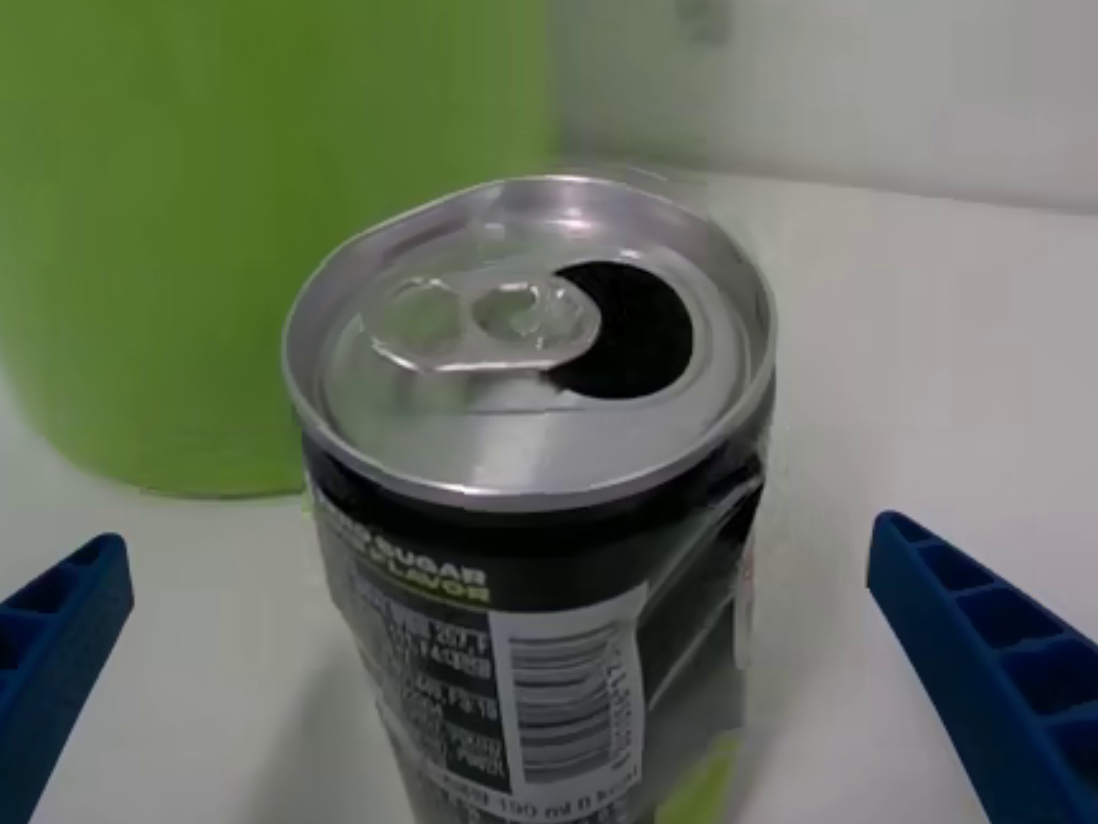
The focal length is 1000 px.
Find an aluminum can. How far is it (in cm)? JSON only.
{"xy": [536, 571], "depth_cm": 9.1}
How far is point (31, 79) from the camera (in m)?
0.17
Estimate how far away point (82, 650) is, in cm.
12.2
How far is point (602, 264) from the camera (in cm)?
11.5
